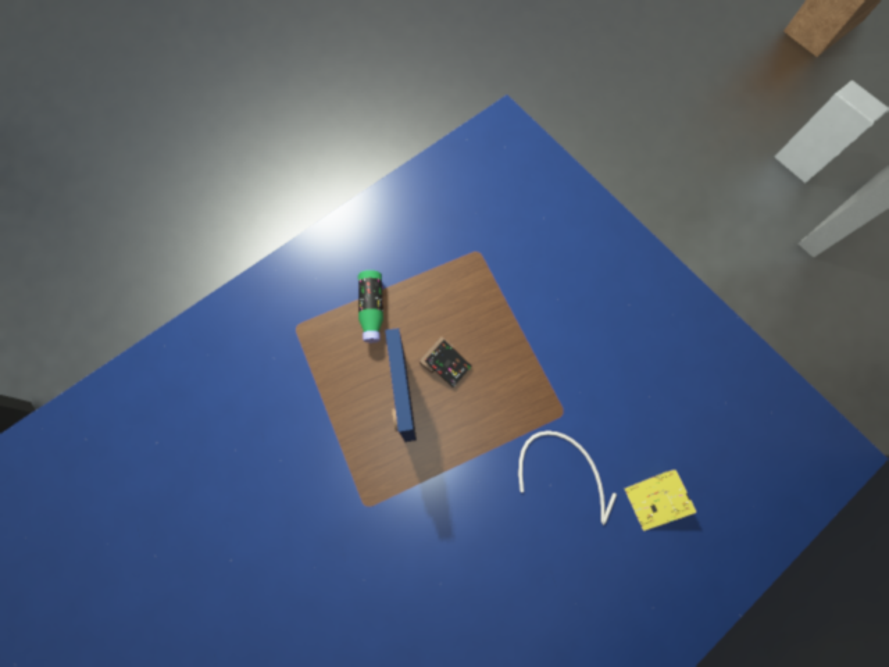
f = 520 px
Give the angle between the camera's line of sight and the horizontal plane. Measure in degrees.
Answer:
72°
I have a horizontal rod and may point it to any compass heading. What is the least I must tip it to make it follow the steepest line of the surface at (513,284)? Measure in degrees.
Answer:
0°
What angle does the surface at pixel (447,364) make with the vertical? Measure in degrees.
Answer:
72°
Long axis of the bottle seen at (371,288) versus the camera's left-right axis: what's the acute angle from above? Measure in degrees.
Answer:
86°
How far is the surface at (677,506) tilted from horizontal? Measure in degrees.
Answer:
19°
